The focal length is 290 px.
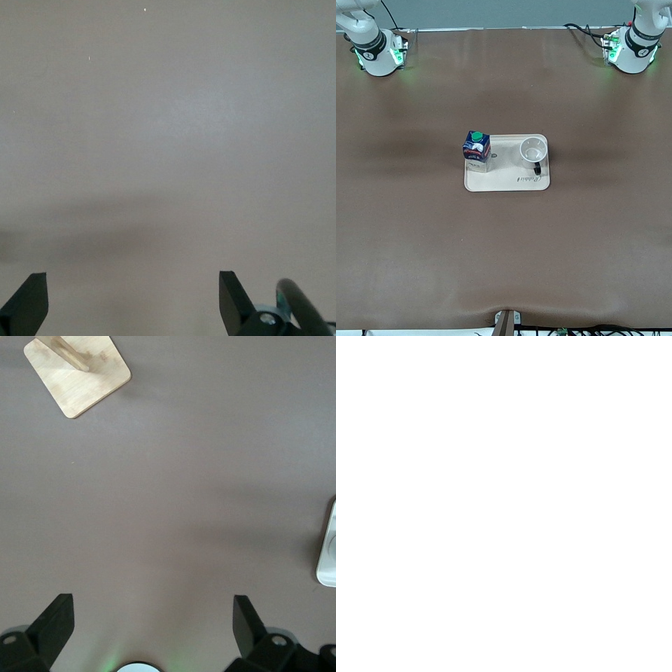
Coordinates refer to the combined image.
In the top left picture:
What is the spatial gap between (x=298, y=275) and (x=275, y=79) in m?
0.438

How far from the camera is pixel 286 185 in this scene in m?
0.653

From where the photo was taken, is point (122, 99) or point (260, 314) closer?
point (260, 314)

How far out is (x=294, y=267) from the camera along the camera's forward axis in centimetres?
66.5

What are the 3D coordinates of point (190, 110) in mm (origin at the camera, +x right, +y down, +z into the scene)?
(49, -125, 639)

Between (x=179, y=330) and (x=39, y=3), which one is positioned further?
(x=179, y=330)

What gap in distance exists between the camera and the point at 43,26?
62.2 centimetres

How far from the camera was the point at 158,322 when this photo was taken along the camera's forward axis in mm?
669

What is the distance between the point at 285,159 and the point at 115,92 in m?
0.398

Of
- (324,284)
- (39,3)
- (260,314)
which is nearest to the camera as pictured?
(260,314)

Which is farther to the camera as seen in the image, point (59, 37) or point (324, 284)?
point (324, 284)

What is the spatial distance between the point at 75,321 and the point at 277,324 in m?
0.686

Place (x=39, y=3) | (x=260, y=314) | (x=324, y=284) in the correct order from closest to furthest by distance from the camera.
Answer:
(x=260, y=314) < (x=39, y=3) < (x=324, y=284)

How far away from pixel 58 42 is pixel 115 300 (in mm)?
595

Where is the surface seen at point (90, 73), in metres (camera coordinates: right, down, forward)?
(-0.169, -0.207, 0.630)

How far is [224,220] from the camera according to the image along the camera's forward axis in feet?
2.149

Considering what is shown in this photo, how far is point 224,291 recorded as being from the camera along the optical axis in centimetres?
14.0

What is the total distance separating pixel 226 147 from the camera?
2.117 ft

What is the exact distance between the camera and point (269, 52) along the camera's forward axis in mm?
634

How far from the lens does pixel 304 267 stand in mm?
665

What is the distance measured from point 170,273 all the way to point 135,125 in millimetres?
342

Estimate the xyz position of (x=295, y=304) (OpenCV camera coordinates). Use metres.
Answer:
(0.051, 0.054, 0.117)

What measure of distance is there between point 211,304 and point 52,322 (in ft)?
1.228
